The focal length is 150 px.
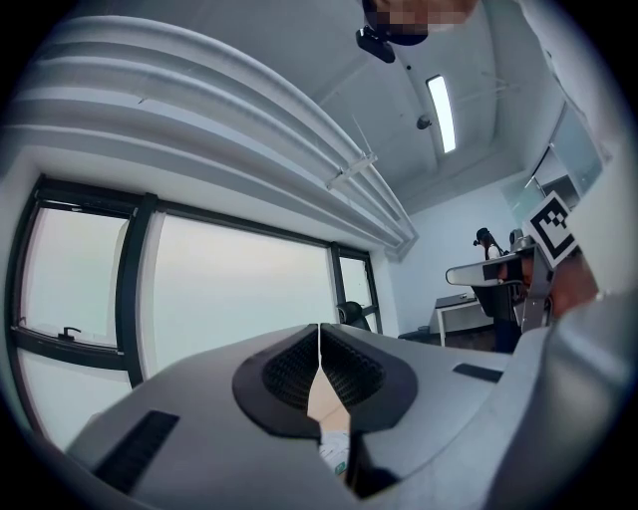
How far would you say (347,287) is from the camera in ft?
5.880

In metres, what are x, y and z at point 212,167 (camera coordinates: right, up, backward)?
(-0.563, 0.453, -0.642)

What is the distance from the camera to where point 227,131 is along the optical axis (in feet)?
1.898

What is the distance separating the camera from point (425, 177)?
267.3 cm

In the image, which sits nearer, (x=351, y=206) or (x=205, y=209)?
(x=205, y=209)

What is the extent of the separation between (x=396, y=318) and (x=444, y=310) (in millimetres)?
692

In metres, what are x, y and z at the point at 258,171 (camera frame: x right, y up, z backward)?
(-0.383, 0.520, -0.861)

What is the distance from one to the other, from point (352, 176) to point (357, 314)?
1.184 metres

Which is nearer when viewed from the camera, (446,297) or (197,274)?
(197,274)

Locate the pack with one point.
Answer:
[337, 450]

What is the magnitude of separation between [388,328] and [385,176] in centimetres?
284.4

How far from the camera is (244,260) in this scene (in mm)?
997

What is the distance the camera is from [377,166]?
250.8 cm

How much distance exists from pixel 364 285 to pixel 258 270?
1.596m

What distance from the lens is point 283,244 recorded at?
129.4 cm

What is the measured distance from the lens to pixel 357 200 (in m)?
1.314

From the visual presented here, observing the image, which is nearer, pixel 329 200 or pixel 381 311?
pixel 329 200

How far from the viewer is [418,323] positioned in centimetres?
245.4
